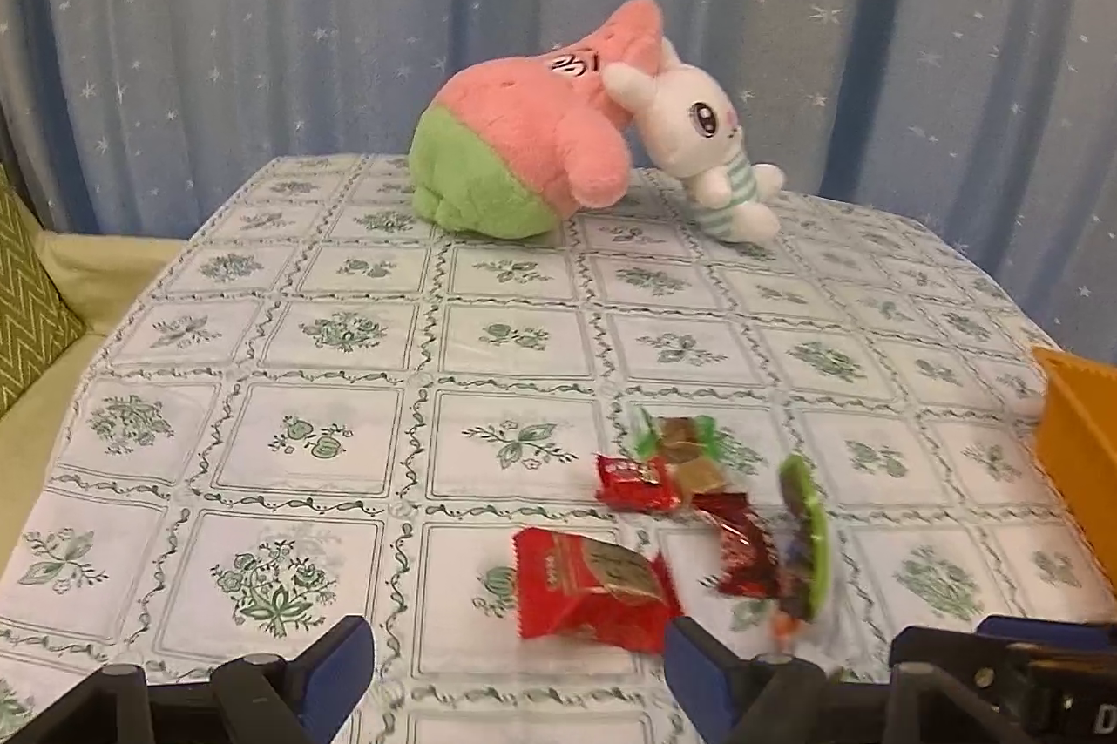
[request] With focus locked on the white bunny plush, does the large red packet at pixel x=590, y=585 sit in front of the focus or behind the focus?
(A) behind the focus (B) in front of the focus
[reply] B
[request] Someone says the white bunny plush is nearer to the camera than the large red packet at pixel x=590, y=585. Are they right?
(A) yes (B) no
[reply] B
